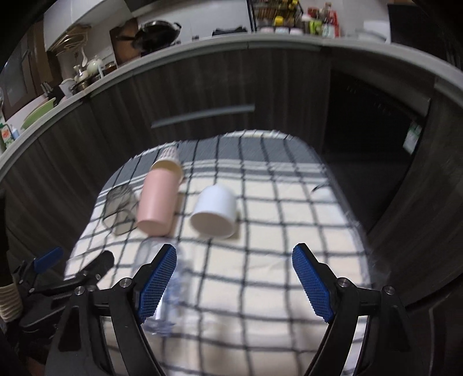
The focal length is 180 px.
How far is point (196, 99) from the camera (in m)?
0.802
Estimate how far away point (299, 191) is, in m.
0.324
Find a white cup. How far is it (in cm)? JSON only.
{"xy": [213, 218], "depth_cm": 24.2}
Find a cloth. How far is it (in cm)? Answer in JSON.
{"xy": [249, 319], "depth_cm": 18.5}
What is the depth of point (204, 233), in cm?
27.4
